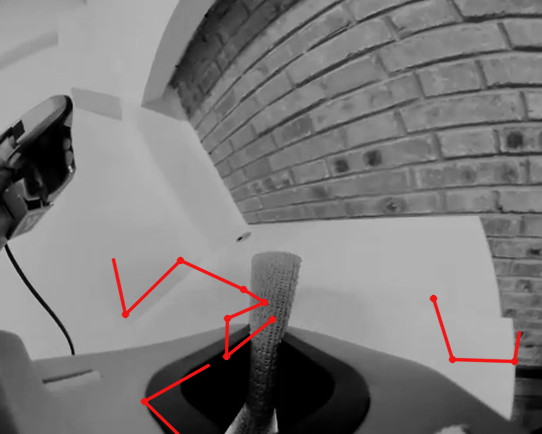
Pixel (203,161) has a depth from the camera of 29 in.
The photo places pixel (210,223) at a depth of 29 in.
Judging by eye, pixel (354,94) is 12 in from the camera.
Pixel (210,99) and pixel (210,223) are 19 in apart.
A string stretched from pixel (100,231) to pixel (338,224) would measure 31 in.
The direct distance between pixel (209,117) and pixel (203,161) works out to 7 in.
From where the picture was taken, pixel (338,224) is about 19 in away.
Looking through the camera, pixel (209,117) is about 24 in away.
